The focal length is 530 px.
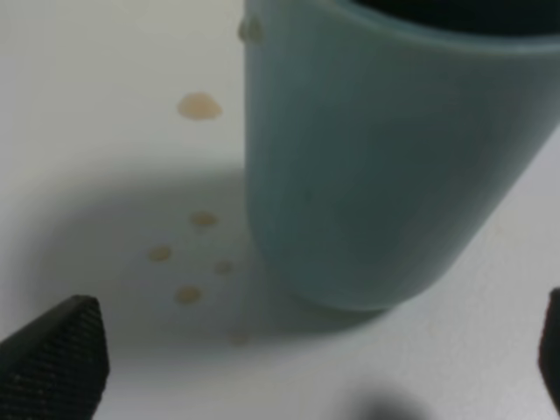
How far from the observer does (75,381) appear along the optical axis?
0.088 m

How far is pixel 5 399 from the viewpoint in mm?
79

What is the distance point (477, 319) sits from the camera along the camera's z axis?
0.582 ft

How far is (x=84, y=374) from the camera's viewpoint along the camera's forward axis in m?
0.091
